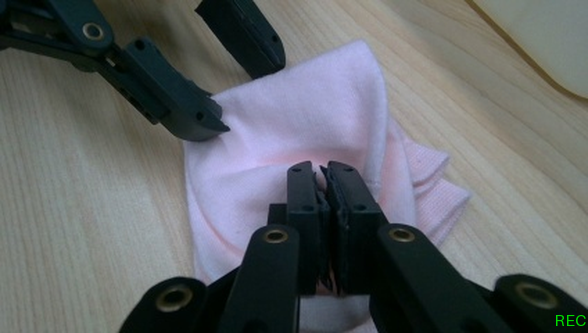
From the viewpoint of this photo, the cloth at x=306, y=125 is 10.0 cm away.
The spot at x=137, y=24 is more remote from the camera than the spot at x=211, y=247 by 6.2 cm.
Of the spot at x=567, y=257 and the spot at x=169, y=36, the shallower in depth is the spot at x=567, y=257.
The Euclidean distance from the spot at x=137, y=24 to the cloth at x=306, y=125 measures 12.1 cm.
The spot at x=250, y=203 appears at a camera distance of 9.8 cm.
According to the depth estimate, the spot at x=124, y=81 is 9.8 cm from the camera.
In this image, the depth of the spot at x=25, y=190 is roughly 12.0 cm.
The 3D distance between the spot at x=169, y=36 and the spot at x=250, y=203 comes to 10.9 cm.
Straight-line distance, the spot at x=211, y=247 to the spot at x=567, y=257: 12.7 cm.
